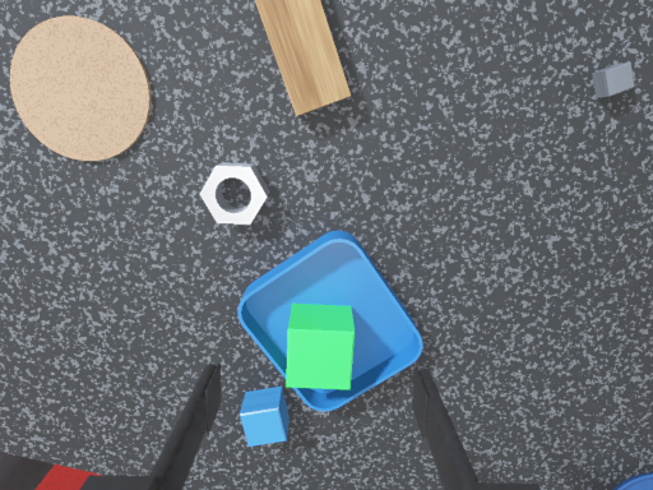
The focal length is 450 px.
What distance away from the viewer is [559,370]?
14.18 inches

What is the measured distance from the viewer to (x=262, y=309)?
34.0 centimetres

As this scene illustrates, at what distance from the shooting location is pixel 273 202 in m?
0.321

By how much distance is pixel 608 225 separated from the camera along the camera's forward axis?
0.327m

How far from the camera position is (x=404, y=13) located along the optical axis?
288 mm

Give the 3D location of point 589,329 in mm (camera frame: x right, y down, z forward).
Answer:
(206, 66, 350)

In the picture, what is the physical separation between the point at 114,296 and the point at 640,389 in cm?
42.6

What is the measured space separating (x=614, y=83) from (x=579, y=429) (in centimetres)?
27.5

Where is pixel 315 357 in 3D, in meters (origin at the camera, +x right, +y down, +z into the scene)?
(-0.007, 0.076, 0.302)

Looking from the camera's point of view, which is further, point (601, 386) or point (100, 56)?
point (601, 386)

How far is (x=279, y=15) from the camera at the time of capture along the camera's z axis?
0.887ft

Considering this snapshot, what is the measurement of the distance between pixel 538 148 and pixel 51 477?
1.474 meters

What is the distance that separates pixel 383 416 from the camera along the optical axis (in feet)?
1.217

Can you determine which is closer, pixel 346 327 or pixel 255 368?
pixel 346 327

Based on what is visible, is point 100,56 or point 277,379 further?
point 277,379

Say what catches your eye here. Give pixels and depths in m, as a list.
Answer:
- block (320, 346): 0.300 m
- tray (333, 286): 0.336 m
- coaster (80, 88): 0.295 m
- cube (264, 416): 0.335 m
- nut (218, 199): 0.306 m

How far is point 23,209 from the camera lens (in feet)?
1.053

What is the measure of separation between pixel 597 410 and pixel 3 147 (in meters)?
0.496
